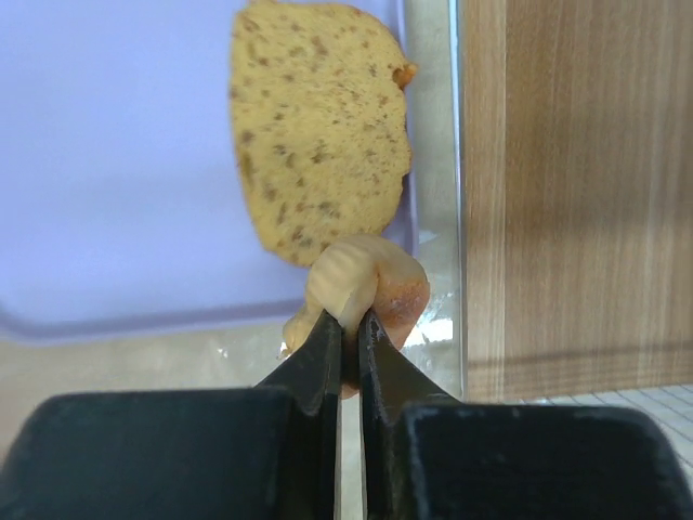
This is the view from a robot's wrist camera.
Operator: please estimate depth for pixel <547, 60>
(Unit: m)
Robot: The depth is 0.198 metres.
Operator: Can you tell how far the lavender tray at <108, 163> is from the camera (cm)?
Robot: The camera is 20.1 centimetres from the lavender tray at <108, 163>.
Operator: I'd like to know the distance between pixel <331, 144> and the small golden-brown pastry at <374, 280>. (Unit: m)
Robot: Roughly 0.077 metres.
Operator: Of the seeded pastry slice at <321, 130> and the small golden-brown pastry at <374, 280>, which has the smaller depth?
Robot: The small golden-brown pastry.
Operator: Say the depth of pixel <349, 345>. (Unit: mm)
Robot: Roughly 122 millimetres from the viewpoint.
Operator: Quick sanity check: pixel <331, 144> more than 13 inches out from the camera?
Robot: No.
